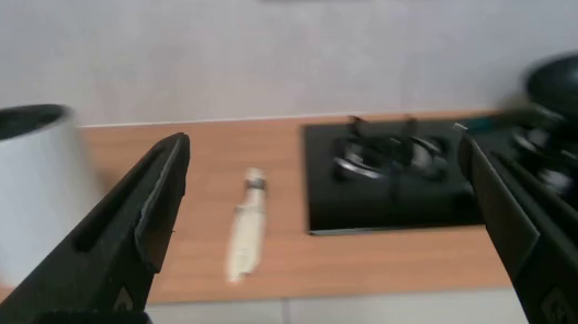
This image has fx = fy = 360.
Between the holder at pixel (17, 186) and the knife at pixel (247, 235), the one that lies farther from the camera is the knife.
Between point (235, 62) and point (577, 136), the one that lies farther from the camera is point (235, 62).
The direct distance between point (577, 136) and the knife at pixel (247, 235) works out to 67 cm.
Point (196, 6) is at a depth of 81 cm.
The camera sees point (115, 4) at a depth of 82 cm.
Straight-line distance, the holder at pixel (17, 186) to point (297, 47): 63 cm.
